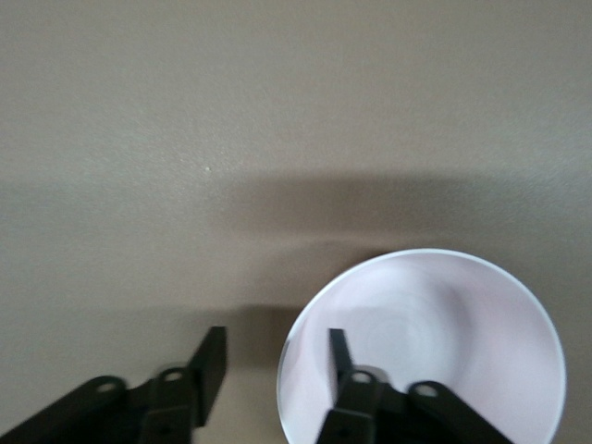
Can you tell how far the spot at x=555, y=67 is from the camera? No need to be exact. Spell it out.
Eighteen centimetres
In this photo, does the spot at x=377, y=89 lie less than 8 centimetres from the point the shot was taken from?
Nope
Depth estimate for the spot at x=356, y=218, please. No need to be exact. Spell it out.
Nineteen centimetres
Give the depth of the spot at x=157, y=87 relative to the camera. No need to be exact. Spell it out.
Eighteen centimetres
